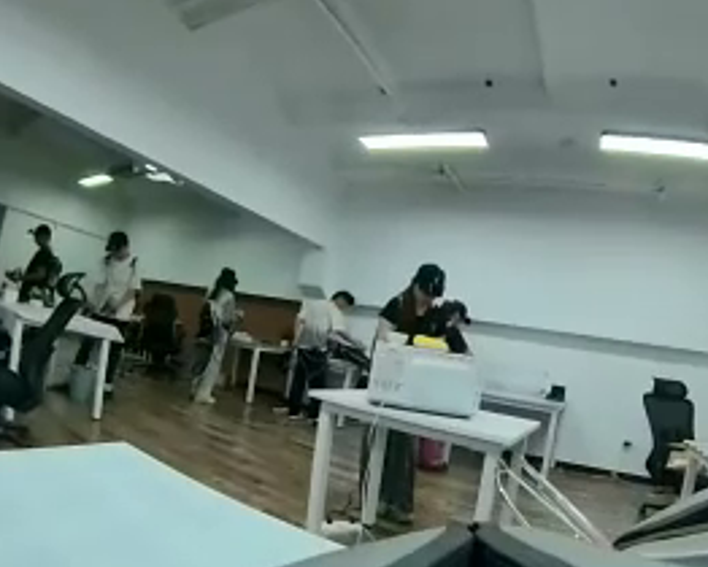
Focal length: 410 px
What's the camera's distance to pixel [495, 314] (centimeters)? Round it. Don't use digits.
Three hundred ninety-seven centimetres.
From where this photo was taken, how far away is pixel [498, 303] (centimeters)? Round it. Don't use digits.
Three hundred ninety-seven centimetres.
is pixel [495, 349] further away than 200 centimetres from cam
(yes/no)
Yes.
Depth of pixel [339, 244] from the viewer (centimeters)? Round it. Don't use digits.
Five hundred nine centimetres.
